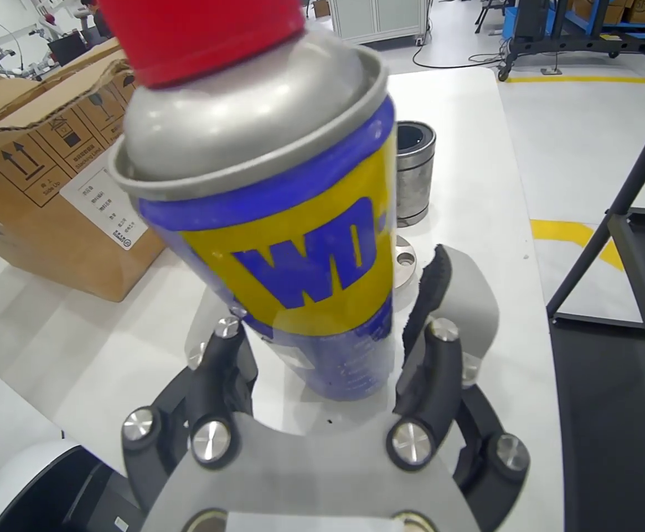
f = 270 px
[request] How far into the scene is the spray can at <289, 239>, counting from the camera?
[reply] Roughly 56 mm.
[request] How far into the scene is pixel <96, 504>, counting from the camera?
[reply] Roughly 446 mm.
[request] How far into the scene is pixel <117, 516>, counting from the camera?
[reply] Roughly 426 mm.
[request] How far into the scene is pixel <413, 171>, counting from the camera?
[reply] Roughly 187 mm.
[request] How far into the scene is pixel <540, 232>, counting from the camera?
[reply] Roughly 946 mm.
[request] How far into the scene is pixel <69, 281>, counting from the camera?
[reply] Roughly 253 mm.
